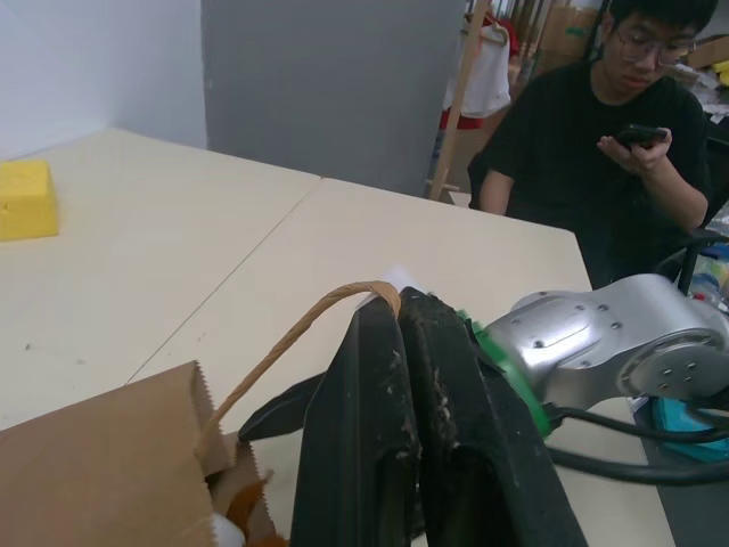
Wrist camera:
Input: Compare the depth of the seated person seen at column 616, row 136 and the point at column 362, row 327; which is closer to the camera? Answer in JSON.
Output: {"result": "point at column 362, row 327"}
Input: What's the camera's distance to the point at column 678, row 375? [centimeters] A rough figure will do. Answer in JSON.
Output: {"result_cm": 22}
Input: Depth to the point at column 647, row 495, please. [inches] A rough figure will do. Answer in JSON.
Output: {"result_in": 12}
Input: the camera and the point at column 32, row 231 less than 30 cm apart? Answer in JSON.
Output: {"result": false}
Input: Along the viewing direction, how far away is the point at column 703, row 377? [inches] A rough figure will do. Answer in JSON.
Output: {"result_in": 9}
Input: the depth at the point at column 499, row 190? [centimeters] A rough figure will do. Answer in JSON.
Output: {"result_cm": 98}
